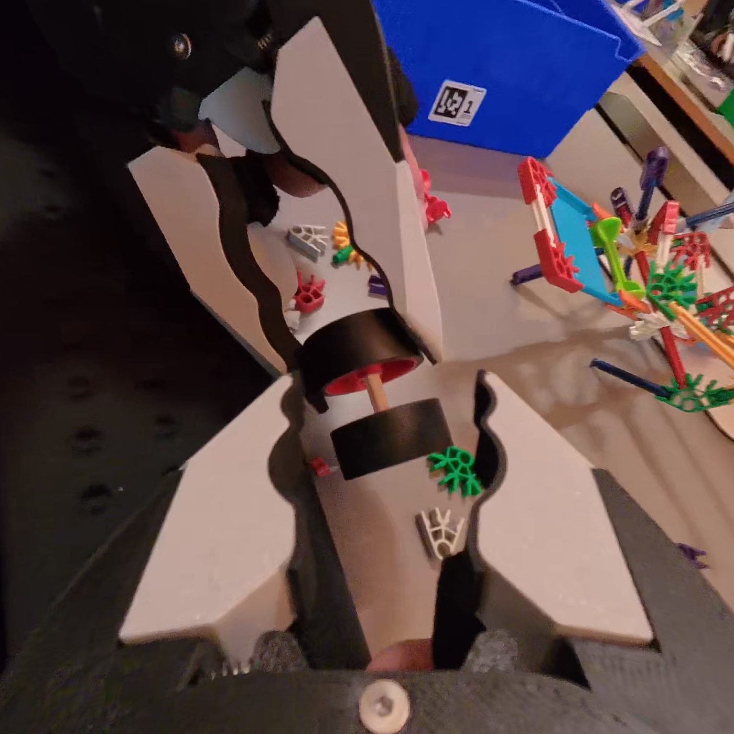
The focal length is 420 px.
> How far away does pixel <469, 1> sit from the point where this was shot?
29.4 cm
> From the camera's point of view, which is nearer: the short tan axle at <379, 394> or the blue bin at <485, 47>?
the short tan axle
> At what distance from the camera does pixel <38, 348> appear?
16.4 cm
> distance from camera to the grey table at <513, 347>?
27.5 cm
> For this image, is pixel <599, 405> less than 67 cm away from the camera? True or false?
true
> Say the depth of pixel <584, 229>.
23.3 cm
